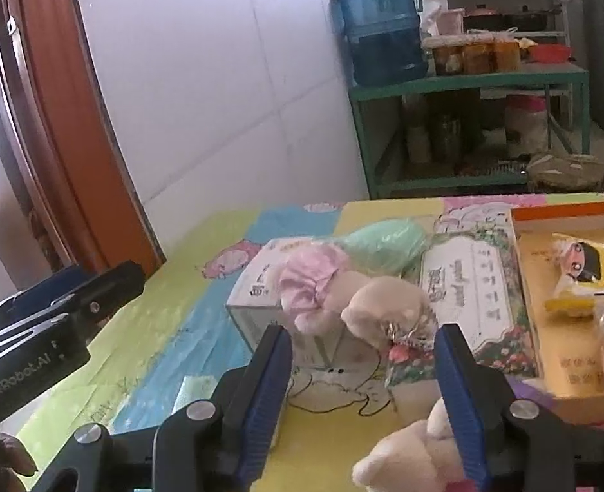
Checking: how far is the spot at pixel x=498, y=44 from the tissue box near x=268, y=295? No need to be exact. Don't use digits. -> One hundred nineteen centimetres.
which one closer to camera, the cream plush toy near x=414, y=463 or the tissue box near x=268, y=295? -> The cream plush toy.
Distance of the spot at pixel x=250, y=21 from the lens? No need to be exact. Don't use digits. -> Seventy-four centimetres.
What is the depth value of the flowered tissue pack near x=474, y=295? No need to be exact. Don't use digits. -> Twenty-three centimetres.
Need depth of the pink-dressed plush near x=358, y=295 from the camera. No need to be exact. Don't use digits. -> Twenty-two centimetres.
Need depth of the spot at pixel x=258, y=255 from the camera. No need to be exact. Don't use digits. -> Thirty-three centimetres.
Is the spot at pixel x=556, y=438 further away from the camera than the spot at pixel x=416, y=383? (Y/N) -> N.
